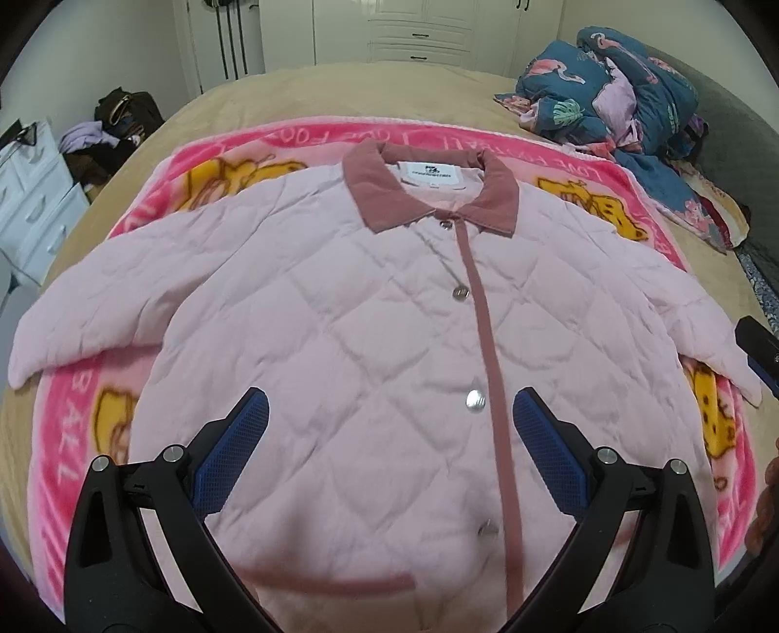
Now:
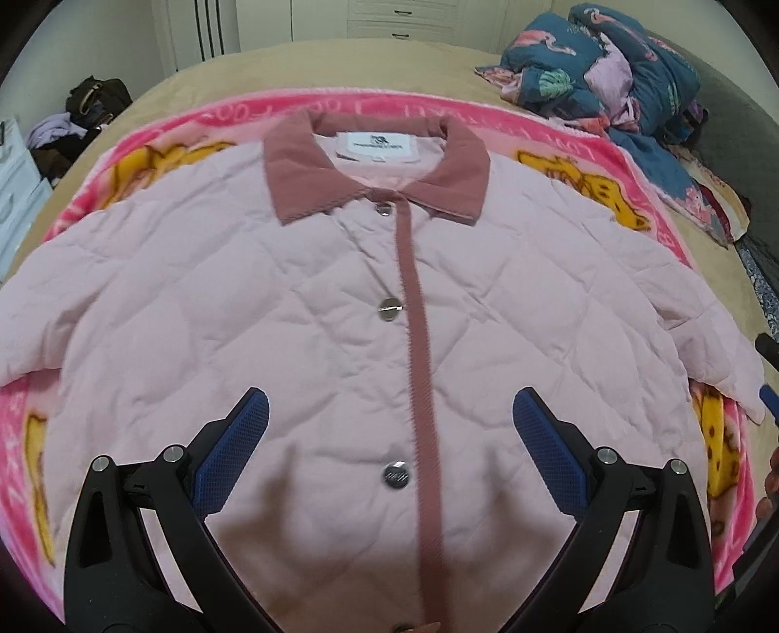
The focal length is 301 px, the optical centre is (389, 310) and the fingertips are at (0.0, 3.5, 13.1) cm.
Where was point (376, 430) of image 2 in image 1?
[458, 374]
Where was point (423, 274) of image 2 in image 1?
[480, 270]
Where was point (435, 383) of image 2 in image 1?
[496, 342]
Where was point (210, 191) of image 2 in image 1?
[303, 203]
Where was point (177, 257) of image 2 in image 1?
[285, 251]
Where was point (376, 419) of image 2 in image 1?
[458, 366]
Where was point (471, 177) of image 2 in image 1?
[506, 202]
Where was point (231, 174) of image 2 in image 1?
[319, 190]
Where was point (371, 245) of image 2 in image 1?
[443, 249]
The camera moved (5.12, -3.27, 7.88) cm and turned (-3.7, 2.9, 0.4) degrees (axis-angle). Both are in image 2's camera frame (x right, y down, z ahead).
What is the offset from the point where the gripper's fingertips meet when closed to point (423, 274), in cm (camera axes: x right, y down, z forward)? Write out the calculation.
In image 1: (480, 270)
Lens distortion: too large to triangulate
Depth ≈ 20.6 cm
Right of the camera = (x − centre x) × depth ÷ focal length = (423 − 389) × 20.6 ÷ 301 = 2.3 cm
Down from the camera = (y − centre y) × depth ÷ focal length = (274 − 310) × 20.6 ÷ 301 = -2.5 cm
From the fingertips = (right, down, depth) − fingertips = (2.3, -2.5, 20.6) − (0.0, 3.5, 13.1) = (2.3, -6.0, 7.5) cm
If I closed now, would that point be between the fingertips? no
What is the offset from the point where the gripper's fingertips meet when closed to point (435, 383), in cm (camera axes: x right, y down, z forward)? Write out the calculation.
In image 1: (496, 342)
Lens distortion: small
Corrected for the turn = (496, 342) rotated by (3.7, -2.9, -0.4) degrees = (479, 321)
Shift in y = 321 − 383 = -62 px
Pixels from centre = 321 − 310 = 11 px
Depth = (focal length × move down − pixels from centre × move ahead) ÷ shift = (301 × (-3.27) − 11 × 7.88) ÷ (-62) = (-984.27 − 86.68) ÷ (-62) = -1070.95 ÷ (-62) = 17.3 cm
Right of the camera ≈ 2.7 cm
Down from the camera ≈ 4.4 cm
From the fingertips = (right, down, depth) − fingertips = (2.7, 4.4, 17.3) − (0.0, 3.5, 13.1) = (2.7, 0.9, 4.2) cm
If I closed now, would that point be between the fingertips? no
